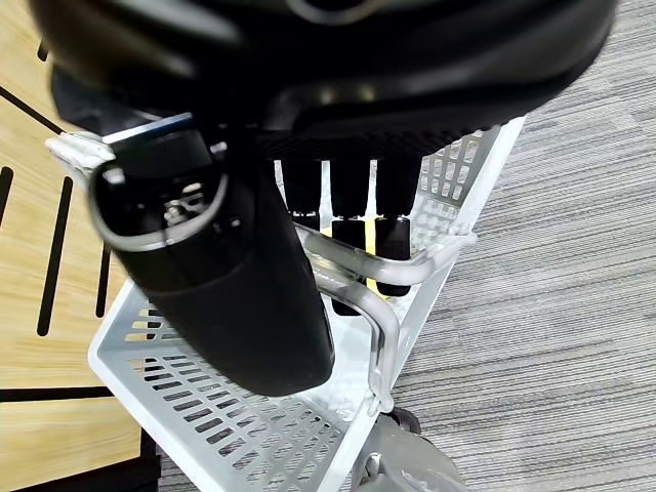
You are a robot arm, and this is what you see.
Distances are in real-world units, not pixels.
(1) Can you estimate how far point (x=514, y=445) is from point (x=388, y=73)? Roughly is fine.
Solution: 25 in
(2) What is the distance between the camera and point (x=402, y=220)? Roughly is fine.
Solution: 5 in
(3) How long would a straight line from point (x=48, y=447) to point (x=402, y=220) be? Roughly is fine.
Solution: 23 in
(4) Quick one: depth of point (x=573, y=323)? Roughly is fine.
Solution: 22 in
